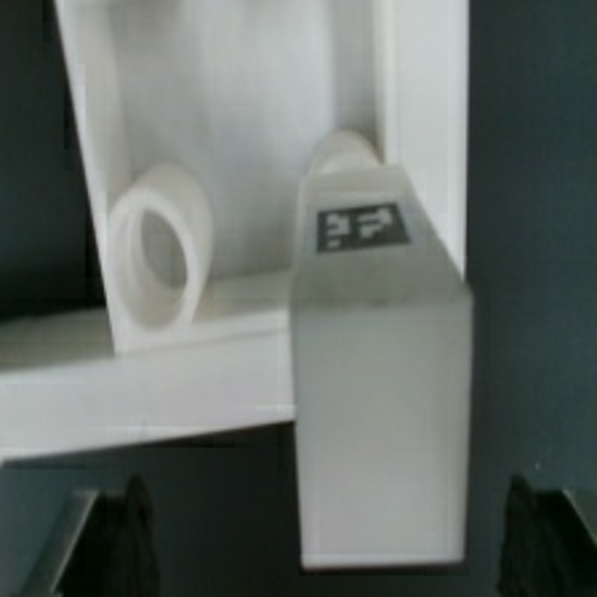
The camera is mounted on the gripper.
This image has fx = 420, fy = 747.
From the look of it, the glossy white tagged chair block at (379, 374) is 7.4 cm from the camera.
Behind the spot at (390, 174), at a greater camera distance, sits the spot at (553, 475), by 6.3 cm.
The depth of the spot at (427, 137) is 13.5 cm.
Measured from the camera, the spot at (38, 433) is 15.7 cm away.
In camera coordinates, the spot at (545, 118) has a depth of 16.0 cm.
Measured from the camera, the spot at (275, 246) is 17.0 cm away.
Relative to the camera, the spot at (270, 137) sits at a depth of 16.2 cm.
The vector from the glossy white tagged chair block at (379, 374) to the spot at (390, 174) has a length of 6.3 cm.
